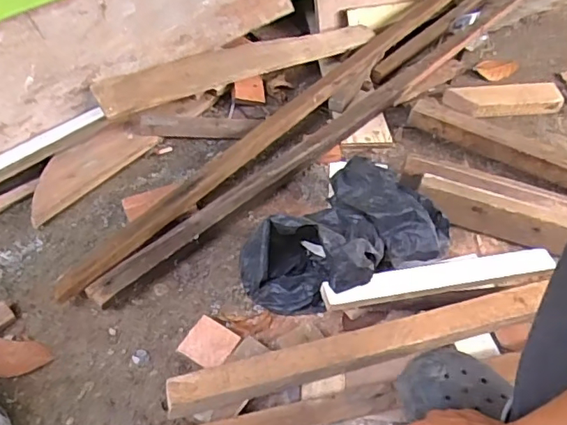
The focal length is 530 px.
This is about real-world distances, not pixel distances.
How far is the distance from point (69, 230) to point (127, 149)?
0.165m

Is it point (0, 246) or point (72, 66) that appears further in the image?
point (72, 66)

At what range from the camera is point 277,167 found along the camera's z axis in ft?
2.791

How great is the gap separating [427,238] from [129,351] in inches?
16.20

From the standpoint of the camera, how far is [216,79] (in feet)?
3.034

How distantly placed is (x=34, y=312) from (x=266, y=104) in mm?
522

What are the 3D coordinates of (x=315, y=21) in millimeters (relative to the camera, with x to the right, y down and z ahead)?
(66, -393, 1092)

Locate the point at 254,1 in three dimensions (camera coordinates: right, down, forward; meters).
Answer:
(-0.053, -0.389, 0.978)

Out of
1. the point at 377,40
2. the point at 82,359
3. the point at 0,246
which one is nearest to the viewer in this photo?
the point at 82,359

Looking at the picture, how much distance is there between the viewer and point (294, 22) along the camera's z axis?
106.6cm

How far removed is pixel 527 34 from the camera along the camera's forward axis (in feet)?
4.116

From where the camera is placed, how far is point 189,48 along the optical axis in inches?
37.07

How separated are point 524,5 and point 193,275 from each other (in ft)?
3.617

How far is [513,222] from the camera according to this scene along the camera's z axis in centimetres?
81.1

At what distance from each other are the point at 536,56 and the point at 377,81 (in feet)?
1.415

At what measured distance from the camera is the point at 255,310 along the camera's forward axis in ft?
2.398

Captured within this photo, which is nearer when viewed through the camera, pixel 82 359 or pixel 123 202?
pixel 82 359

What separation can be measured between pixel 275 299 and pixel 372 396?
0.177 meters

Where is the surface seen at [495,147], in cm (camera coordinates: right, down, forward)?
(36.4, -11.2, 91.2)

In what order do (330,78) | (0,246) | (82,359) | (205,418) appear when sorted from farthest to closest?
(330,78) > (0,246) > (82,359) > (205,418)

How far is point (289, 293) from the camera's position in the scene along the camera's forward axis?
0.714m

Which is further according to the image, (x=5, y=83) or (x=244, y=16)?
(x=244, y=16)

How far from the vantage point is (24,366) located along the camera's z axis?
0.643 metres
